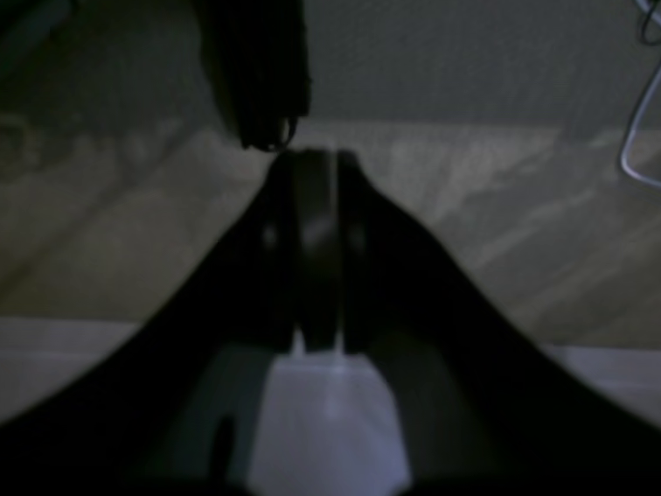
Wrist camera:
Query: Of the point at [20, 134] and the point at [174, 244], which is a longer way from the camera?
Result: The point at [174, 244].
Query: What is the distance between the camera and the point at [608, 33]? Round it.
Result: 0.58 m.
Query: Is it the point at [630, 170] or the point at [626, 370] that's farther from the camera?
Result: The point at [626, 370].
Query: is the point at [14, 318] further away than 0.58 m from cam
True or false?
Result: True.
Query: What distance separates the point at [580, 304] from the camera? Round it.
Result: 1.00 m.
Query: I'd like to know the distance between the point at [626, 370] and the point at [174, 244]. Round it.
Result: 1.08 m.
